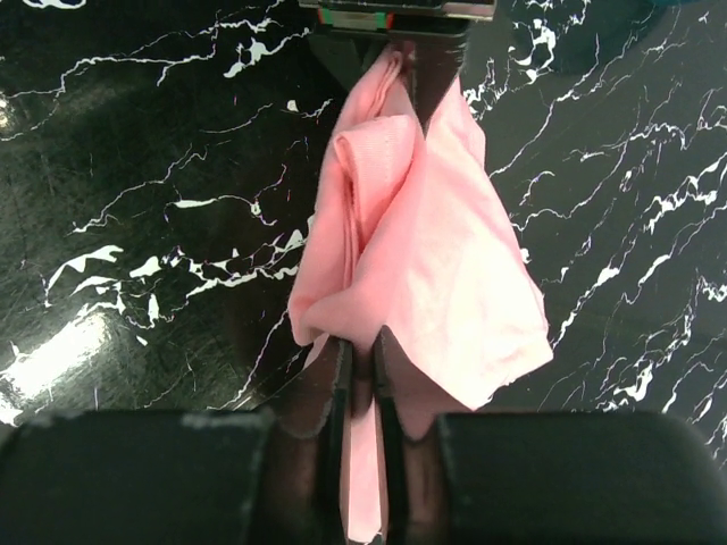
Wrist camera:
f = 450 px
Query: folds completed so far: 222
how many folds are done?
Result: 222 folds
Query: Determine whether the bunched light pink t-shirt located at (420, 261) is positioned farther from the camera than the spot at (618, 333). (Y/N)
Result: N.
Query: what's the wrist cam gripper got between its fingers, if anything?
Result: pink fabric
Query: What's the depth to the spot at (144, 291)? Answer in a sentence.
Result: In this image, the depth of the spot at (144, 291) is roughly 21.4 cm.
Query: What's the distance from my viewpoint to the spot at (323, 388)? Answer in a sentence.
Result: By my estimate, the spot at (323, 388) is 9.2 cm from the camera.
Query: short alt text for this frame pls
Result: Two grippers handling pink fabric on a dark marbled surface
Query: Can you tell how far the spot at (424, 36) is from the camera? Answer in a sentence.
Result: The range from the camera to the spot at (424, 36) is 17.1 cm.
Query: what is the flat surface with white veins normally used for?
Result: putting things on
